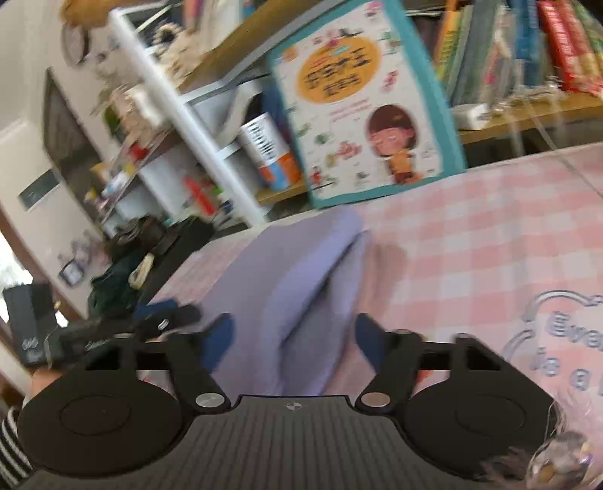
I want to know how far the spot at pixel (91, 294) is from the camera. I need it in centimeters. About 79.2 centimeters from the camera.
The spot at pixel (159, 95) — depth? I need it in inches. Around 18.3 inches.
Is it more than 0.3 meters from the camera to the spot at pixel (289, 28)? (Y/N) Y
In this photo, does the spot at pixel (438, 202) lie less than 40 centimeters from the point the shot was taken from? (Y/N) Y
